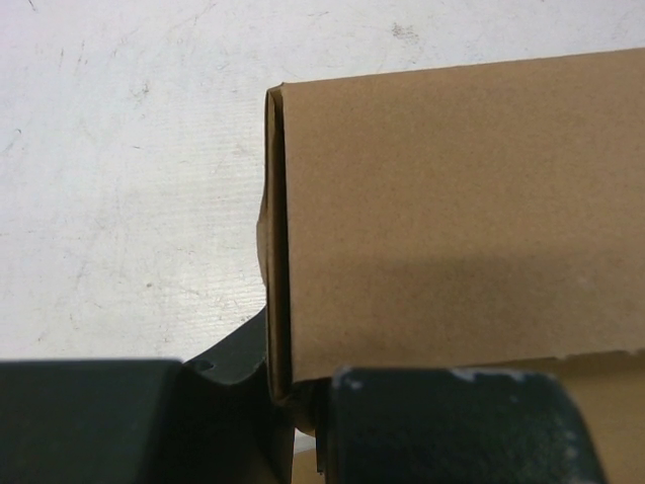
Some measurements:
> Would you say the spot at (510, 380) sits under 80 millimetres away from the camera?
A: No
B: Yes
B
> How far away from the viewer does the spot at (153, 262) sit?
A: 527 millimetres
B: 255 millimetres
B
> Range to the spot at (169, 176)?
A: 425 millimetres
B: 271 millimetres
B
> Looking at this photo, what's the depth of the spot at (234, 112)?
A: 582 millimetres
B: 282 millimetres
B
